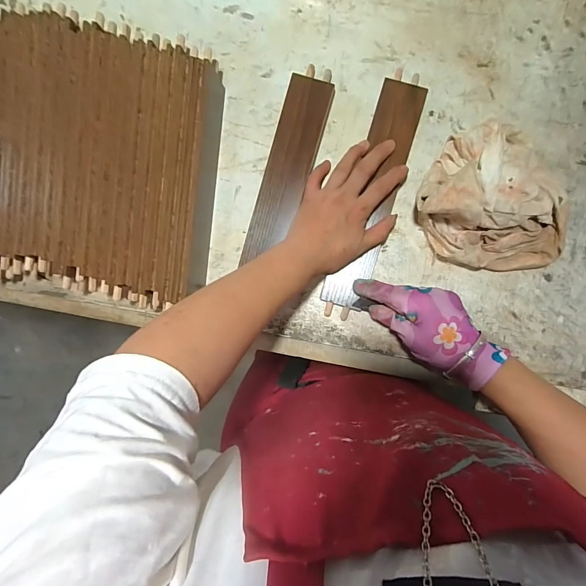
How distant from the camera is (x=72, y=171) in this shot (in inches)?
15.46

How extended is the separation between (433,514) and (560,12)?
0.53 m

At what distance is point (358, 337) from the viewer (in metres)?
0.39

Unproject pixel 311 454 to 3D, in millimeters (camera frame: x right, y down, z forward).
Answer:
(13, 102, 195)

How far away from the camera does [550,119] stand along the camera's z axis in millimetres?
359

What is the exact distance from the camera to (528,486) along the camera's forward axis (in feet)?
0.56

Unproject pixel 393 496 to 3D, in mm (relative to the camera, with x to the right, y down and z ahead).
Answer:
(55, 110, 161)

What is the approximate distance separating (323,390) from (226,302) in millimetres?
133

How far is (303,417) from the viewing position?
0.26 meters

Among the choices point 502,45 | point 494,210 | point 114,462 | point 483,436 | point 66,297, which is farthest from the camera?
point 66,297

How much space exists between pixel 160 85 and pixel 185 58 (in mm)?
38

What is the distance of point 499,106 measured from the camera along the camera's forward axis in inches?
14.51

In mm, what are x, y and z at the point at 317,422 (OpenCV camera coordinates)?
(20, 101, 241)

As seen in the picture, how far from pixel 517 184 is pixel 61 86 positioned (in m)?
0.48

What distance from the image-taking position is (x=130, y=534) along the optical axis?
15.0 cm

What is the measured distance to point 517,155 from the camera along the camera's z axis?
12.53 inches

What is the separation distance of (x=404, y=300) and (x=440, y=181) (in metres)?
0.13

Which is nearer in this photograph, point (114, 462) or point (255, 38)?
point (114, 462)

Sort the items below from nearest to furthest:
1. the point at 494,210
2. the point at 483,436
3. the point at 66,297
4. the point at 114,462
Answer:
the point at 114,462 → the point at 483,436 → the point at 494,210 → the point at 66,297

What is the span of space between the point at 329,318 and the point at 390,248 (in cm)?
11.1

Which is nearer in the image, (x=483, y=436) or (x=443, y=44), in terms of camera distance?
(x=483, y=436)

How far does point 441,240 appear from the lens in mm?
356

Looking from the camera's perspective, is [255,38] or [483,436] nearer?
[483,436]
